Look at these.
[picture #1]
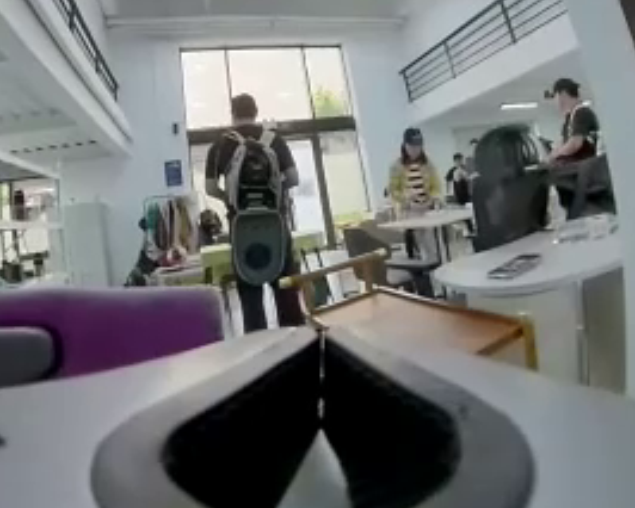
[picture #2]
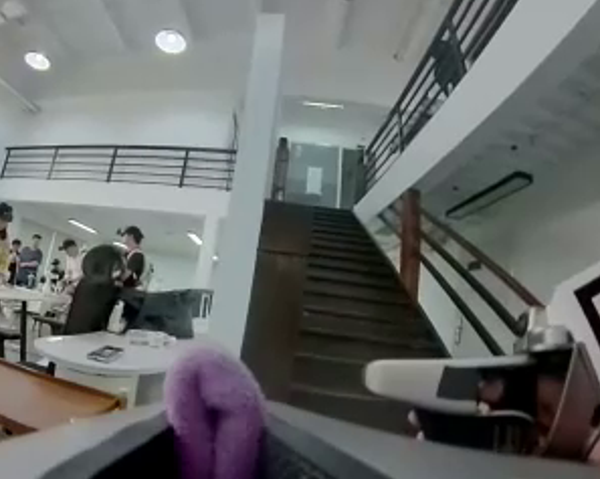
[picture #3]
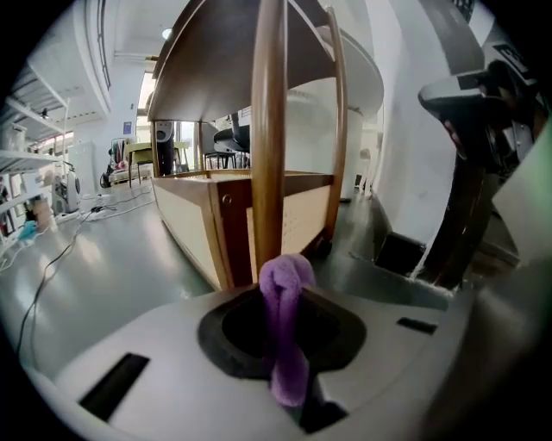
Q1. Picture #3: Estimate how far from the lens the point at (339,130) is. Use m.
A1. around 0.21 meters

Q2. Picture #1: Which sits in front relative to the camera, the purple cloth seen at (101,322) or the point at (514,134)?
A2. the purple cloth seen at (101,322)

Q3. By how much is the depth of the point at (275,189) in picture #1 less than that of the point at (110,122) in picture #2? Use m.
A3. 2.55 meters

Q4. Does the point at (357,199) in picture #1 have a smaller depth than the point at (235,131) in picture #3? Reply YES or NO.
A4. NO

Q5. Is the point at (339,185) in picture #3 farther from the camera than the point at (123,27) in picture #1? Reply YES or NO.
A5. NO

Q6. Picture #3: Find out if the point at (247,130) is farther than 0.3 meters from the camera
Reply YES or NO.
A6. YES

